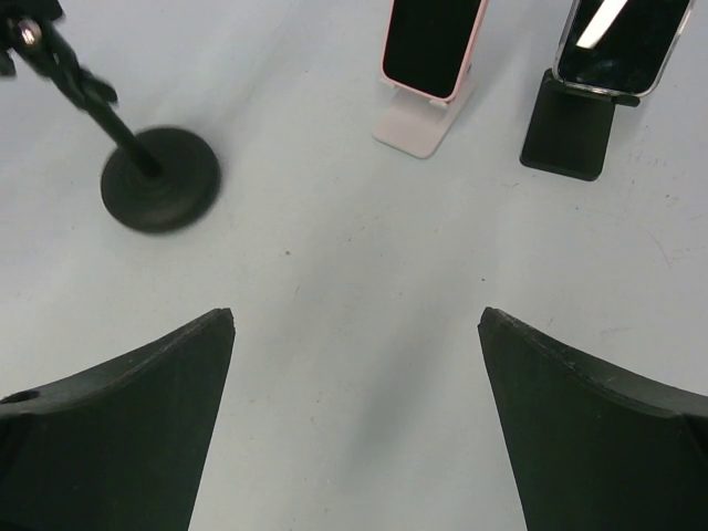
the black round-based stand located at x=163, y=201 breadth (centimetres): 11.5
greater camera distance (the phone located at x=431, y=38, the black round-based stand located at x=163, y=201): black round-based stand
